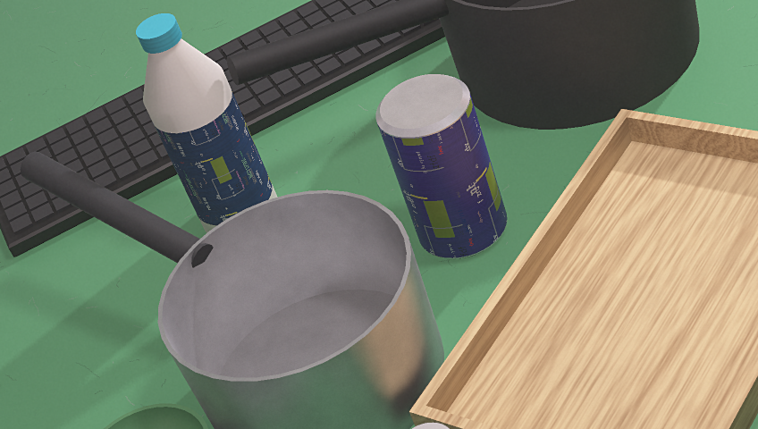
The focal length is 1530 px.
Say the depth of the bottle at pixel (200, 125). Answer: 110.5 cm.
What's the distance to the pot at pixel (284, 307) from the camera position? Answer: 109.5 cm.
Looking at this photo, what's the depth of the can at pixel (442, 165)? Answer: 102.7 cm.
